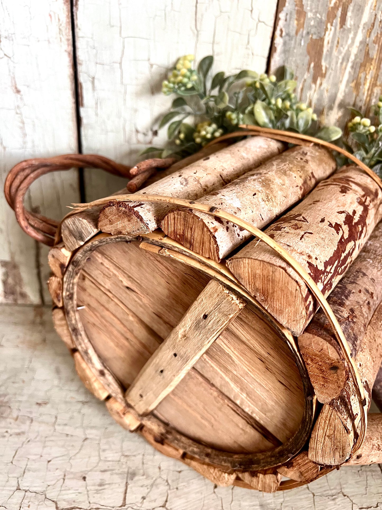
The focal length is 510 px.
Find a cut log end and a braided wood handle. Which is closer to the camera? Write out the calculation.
Cut log end: at (272, 290), depth ≈ 28.5 cm
Braided wood handle: at (54, 165), depth ≈ 40.8 cm
Depths: 28.5 < 40.8
Answer: cut log end
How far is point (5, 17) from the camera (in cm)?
38.8
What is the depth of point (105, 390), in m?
0.403
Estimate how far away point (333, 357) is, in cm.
28.4
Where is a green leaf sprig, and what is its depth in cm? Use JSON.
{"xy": [231, 106], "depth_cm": 41.2}
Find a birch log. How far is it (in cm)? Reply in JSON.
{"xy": [188, 185], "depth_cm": 33.7}
